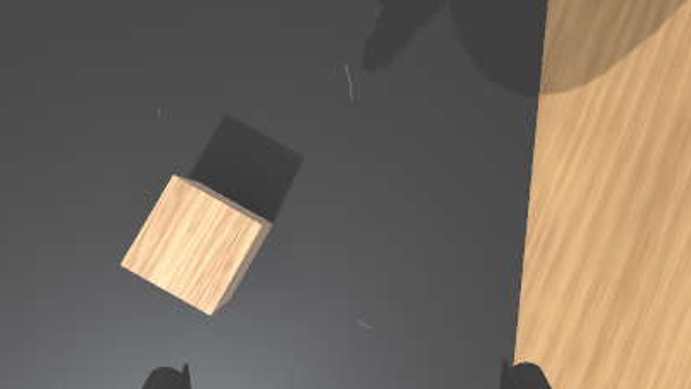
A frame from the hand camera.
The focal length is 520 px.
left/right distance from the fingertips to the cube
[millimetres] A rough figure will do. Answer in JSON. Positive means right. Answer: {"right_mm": -62}
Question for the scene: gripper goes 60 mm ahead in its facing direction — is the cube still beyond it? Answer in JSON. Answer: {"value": true}
